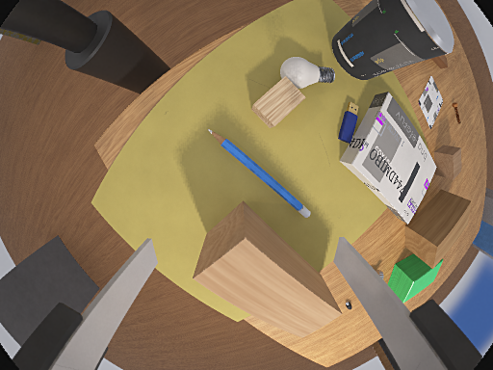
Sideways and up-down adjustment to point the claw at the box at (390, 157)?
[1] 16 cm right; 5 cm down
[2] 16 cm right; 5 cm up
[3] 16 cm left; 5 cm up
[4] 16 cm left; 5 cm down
[2]
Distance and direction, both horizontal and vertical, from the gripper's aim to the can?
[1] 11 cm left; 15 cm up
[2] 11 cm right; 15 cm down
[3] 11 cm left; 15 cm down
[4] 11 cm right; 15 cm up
[4]
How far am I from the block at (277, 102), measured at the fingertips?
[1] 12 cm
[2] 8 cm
[1]
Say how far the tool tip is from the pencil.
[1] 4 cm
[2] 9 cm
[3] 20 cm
[2]
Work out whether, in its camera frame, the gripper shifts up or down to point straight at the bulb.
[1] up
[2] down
[1]
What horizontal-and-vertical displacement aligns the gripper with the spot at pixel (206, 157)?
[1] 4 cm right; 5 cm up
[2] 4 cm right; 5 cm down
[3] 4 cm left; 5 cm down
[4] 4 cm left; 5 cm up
[4]
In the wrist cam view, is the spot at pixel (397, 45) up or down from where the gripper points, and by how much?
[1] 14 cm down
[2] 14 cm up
[2]
